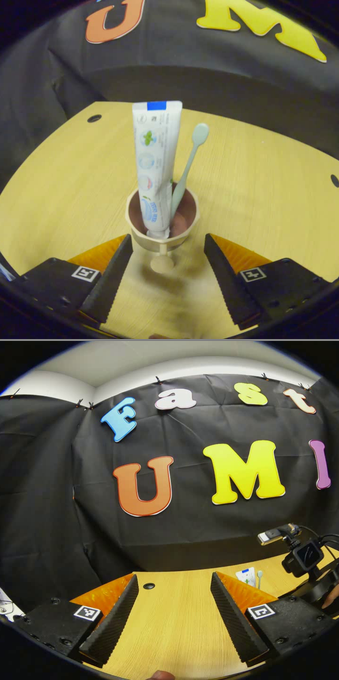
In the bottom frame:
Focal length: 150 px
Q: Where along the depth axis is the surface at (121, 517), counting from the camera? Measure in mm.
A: Around 728 millimetres.
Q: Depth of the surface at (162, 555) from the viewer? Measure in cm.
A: About 70.6 centimetres.
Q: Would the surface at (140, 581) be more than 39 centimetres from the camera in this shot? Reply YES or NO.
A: YES
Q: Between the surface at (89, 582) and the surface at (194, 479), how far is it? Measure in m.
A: About 0.810 metres, straight-line.
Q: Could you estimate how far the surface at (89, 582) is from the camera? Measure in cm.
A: Close to 64.5 centimetres.
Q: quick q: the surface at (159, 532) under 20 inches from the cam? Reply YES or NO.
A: NO
